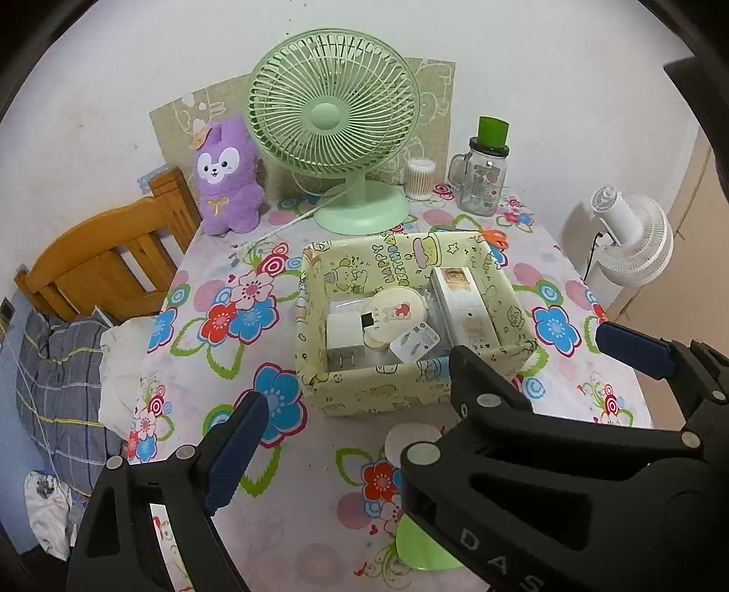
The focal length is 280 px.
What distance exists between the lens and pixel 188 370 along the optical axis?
0.996 feet

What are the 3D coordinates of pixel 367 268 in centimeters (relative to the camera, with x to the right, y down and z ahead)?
(-0.1, -5.5, 30.5)

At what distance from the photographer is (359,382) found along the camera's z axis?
7.50 inches

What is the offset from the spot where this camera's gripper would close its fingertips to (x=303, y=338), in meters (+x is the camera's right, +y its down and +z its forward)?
(-0.050, -0.019, 0.081)

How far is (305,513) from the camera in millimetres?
210

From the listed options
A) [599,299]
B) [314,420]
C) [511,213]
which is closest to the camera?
[314,420]

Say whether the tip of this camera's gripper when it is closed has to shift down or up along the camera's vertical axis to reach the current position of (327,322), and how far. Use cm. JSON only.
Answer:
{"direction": "up", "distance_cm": 3.0}

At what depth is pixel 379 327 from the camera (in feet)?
0.998

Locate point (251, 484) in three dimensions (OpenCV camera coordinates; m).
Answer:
(-0.116, 0.165, 0.225)

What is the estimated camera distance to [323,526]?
0.665 ft

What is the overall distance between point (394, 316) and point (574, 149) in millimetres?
679

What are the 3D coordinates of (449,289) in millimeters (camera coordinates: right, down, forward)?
(86, -31, 286)

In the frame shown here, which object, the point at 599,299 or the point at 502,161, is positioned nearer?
the point at 502,161

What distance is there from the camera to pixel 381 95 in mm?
232

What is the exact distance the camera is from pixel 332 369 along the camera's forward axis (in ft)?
0.952

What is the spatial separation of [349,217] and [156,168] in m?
0.449

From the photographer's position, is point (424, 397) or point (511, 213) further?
point (511, 213)

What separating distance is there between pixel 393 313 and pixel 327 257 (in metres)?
0.093

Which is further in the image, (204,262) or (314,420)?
(204,262)

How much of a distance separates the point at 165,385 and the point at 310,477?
0.740ft

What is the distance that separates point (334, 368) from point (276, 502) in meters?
0.154

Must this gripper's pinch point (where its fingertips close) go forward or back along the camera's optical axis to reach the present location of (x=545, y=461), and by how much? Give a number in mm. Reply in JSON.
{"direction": "back", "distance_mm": 77}

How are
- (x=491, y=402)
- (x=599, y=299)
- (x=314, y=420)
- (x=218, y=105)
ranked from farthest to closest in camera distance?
(x=599, y=299), (x=218, y=105), (x=314, y=420), (x=491, y=402)

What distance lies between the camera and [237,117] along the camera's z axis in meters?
0.370

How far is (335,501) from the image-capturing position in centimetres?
21.8

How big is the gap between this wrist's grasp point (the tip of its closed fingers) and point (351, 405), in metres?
0.114

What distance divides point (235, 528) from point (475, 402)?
0.897 feet
